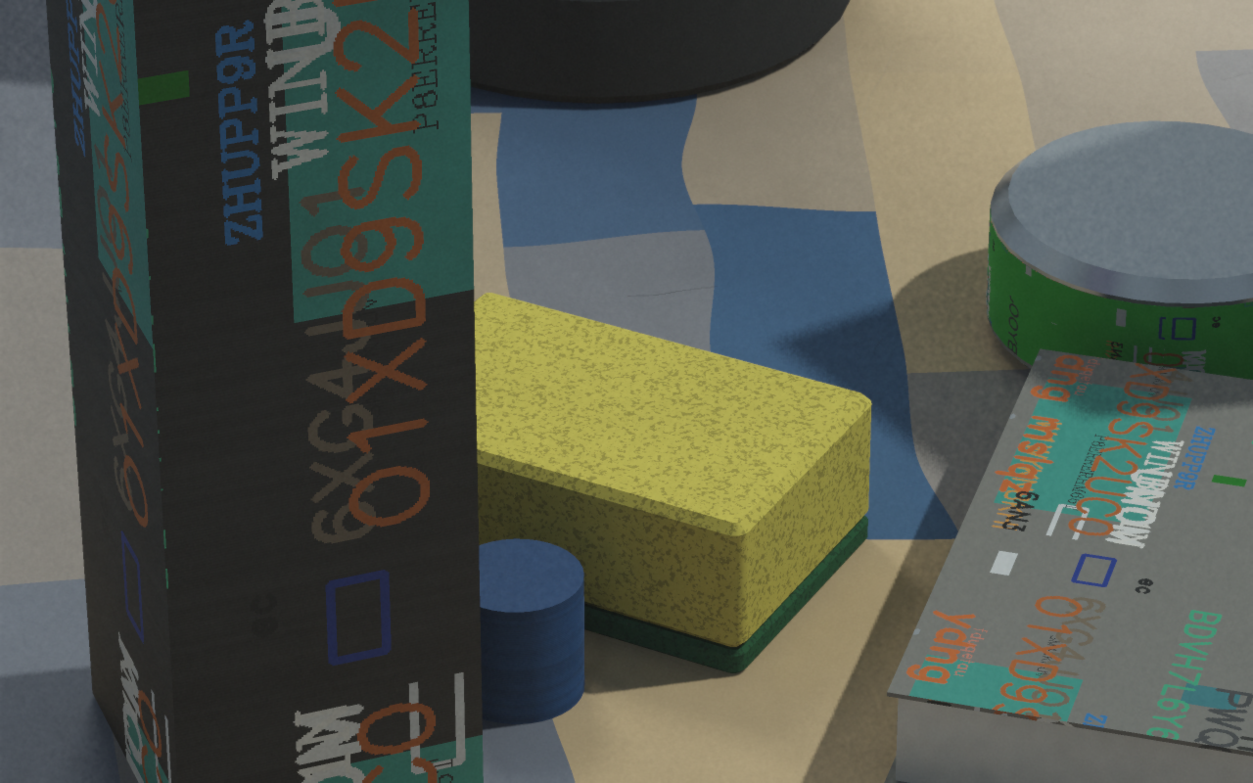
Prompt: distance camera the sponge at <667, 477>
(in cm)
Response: roughly 105.5 cm

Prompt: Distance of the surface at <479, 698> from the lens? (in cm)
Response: roughly 100.3 cm

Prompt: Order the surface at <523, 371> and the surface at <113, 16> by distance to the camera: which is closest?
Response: the surface at <113, 16>

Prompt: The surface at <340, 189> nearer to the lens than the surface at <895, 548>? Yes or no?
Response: yes

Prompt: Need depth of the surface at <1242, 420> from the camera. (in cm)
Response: roughly 110.1 cm

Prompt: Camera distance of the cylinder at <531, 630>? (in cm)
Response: roughly 103.0 cm

